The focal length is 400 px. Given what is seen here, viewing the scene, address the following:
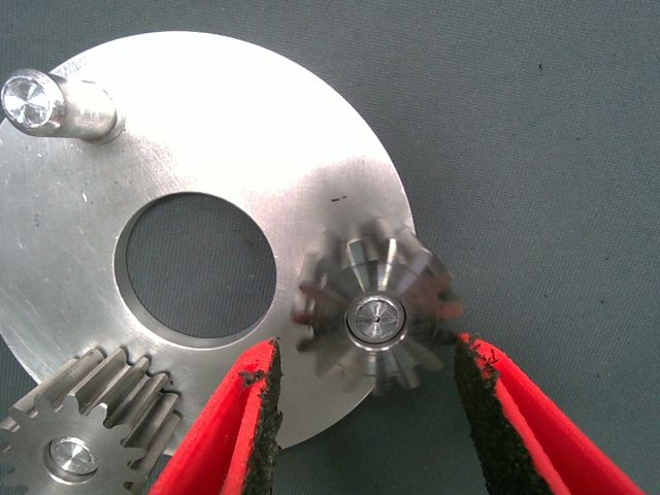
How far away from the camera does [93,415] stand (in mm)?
102

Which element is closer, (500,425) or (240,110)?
(500,425)

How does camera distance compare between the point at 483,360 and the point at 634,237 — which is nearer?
the point at 483,360

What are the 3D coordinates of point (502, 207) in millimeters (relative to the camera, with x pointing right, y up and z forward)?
(52, 14, 121)

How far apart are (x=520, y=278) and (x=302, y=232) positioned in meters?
0.071

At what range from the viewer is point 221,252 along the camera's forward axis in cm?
12.4

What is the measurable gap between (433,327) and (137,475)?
0.088 m

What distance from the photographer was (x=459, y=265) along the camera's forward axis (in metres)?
0.126

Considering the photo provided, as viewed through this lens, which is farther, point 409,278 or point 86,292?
point 86,292

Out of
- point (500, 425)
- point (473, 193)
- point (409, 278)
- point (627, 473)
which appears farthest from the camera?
point (627, 473)

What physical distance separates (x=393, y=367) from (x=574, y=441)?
0.042 m

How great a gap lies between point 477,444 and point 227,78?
108 millimetres

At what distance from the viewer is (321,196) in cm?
11.4

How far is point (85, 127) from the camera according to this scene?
0.323ft

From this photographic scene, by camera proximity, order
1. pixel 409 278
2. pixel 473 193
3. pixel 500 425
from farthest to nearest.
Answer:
1. pixel 473 193
2. pixel 409 278
3. pixel 500 425

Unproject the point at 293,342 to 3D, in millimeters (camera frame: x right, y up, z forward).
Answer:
(-13, -28, 126)

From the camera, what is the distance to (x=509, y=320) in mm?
130

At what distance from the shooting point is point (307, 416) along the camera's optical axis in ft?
0.438

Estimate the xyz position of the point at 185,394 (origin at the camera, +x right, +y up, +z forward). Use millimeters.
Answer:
(-49, -46, 130)

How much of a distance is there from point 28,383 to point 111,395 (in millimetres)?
50

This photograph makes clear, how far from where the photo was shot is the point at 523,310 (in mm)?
129

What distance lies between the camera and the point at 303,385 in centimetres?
13.1

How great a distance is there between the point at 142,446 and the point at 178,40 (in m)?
0.109
